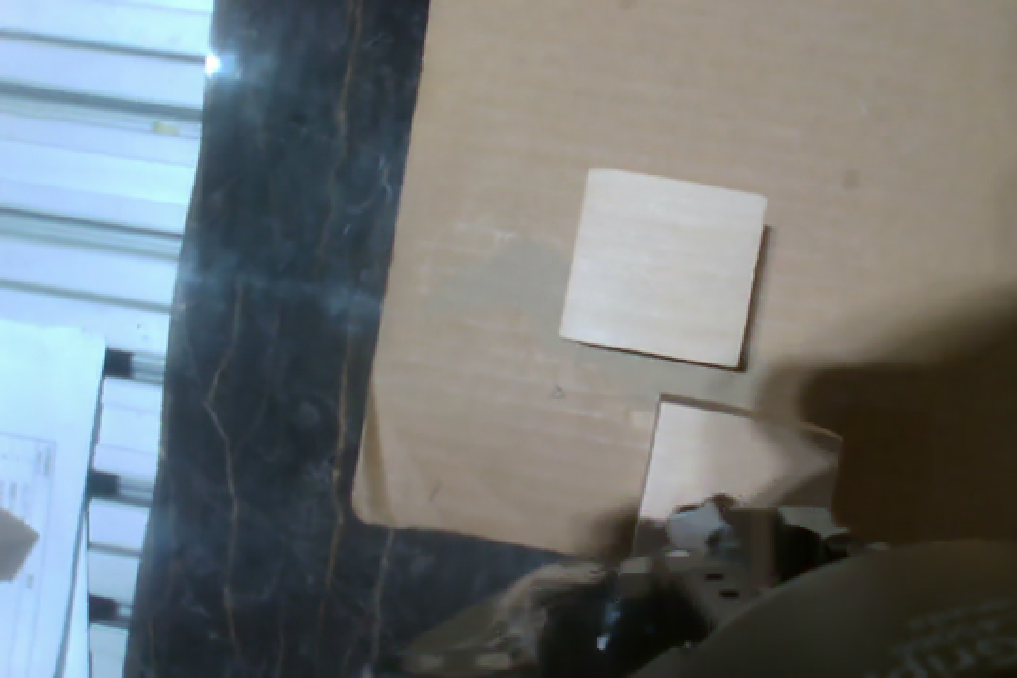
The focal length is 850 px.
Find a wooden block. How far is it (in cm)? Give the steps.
Position in the image: (667, 251)
Edge pixels: (575, 251), (752, 283)
Span in pixels = √((752 − 575)² + (283 − 251)²) = 180 px
Real span ≈ 4.9 cm
Distance = focal length × real span / span in pixels = 850 × 4.9 / 180 = 23.1 cm
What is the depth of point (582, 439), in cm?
28.5
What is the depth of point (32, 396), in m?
0.313
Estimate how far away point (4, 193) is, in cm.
31.5
